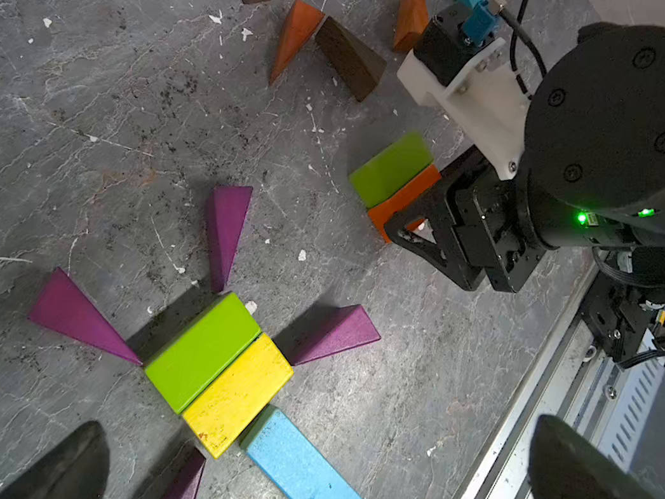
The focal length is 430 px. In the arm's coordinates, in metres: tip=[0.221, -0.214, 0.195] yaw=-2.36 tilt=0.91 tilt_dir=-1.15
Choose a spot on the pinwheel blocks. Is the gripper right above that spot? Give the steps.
Pinwheel blocks: pixel (219, 370)
Where the gripper would land: (202, 408)
Error right in the picture ≈ 0.008 m
Error up in the picture ≈ 0.018 m
Picture right, in the arm's axes = (cos(yaw), sin(yaw)) = (cos(-2.36), sin(-2.36)) = (-0.710, -0.704)
Picture up, in the arm's axes = (-sin(yaw), cos(yaw)) = (0.704, -0.710)
Move = error right · picture right + error up · picture up = 0.008 · (-0.710, -0.704) + 0.018 · (0.704, -0.710) = (0.007, -0.018) m
Goal = tip + move = (0.221, -0.214) + (0.007, -0.018) = (0.228, -0.232) m
Length of the move = √(0.007² + (-0.018)²) = 0.019 m
Lined up (within 0.02 m)? 0.019 < 0.02, so yes
